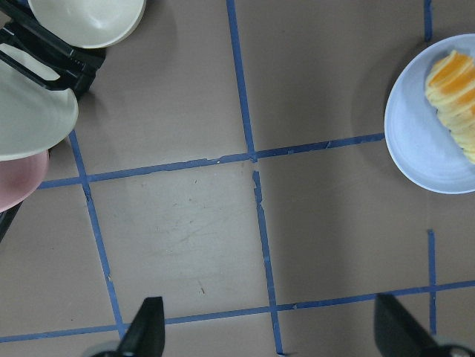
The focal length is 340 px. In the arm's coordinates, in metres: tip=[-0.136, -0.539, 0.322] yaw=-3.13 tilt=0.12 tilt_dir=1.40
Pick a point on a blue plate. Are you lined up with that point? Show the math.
Blue plate: pixel (415, 149)
Spot straight below the gripper: (253, 169)
Offset right in the picture ~ 0.219 m
Offset up in the picture ~ 0.027 m
Picture right, in the arm's axes = (cos(yaw), sin(yaw)) = (cos(-3.13), sin(-3.13)) = (-1.000, -0.012)
Picture up, in the arm's axes = (-sin(yaw), cos(yaw)) = (0.012, -1.000)
Move = offset right * picture right + offset up * picture up = 0.219 * (-1.000, -0.012) + 0.027 * (0.012, -1.000) = (-0.219, -0.030) m
Target = tip + move = (-0.136, -0.539) + (-0.219, -0.030) = (-0.355, -0.569) m
Length of the move = sqrt((-0.219)**2 + (-0.030)**2) = 0.221 m
Lined up (within 0.02 m)? 0.221 >= 0.02, so no
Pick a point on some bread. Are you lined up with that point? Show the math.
Bread: pixel (453, 89)
Spot straight below the gripper: (253, 169)
Offset right in the picture ~ 0.237 m
Offset up in the picture ~ 0.104 m
Picture right, in the arm's axes = (cos(yaw), sin(yaw)) = (cos(-3.13), sin(-3.13)) = (-1.000, -0.012)
Picture up, in the arm's axes = (-sin(yaw), cos(yaw)) = (0.012, -1.000)
Move = offset right * picture right + offset up * picture up = 0.237 * (-1.000, -0.012) + 0.104 * (0.012, -1.000) = (-0.236, -0.107) m
Target = tip + move = (-0.136, -0.539) + (-0.236, -0.107) = (-0.372, -0.646) m
Length of the move = sqrt((-0.236)**2 + (-0.107)**2) = 0.259 m
Lined up (within 0.02 m)? 0.259 >= 0.02, so no
